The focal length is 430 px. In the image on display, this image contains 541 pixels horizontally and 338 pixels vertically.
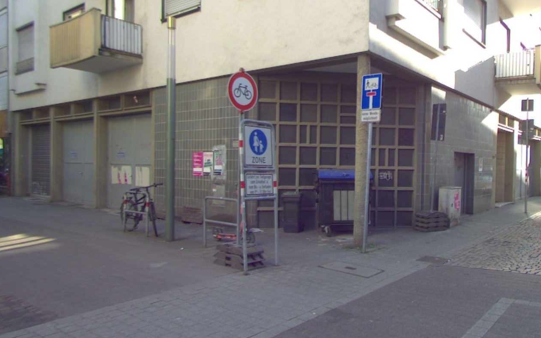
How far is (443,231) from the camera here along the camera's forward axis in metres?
9.73

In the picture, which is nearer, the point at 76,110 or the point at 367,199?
the point at 367,199

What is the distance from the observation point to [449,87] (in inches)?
442

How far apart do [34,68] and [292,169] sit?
1278cm

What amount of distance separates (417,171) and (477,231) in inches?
79.3

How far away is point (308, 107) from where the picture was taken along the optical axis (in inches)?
410

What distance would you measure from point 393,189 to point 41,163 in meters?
16.0

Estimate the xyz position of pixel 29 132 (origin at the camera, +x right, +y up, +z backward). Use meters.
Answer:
(-10.70, 1.57, -20.51)

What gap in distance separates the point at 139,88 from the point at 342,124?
6.47 meters

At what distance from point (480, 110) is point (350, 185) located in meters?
6.86

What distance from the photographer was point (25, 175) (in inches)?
805

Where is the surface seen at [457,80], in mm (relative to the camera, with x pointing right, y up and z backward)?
(5178, 2360, -11328)

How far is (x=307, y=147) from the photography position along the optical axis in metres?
10.4

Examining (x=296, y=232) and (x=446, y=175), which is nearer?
(x=296, y=232)

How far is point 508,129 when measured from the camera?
17325 millimetres

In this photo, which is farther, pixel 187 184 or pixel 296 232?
pixel 187 184

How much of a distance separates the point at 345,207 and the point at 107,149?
31.8 ft

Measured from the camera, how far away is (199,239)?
911cm

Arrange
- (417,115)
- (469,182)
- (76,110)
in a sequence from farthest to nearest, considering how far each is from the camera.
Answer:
1. (76,110)
2. (469,182)
3. (417,115)

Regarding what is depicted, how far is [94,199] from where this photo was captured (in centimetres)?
1549

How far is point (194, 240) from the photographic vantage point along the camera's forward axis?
29.4 feet

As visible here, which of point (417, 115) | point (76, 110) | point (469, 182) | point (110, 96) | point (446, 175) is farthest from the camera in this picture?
point (76, 110)

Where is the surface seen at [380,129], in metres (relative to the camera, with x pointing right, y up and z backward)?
(2.74, 0.95, -10.43)
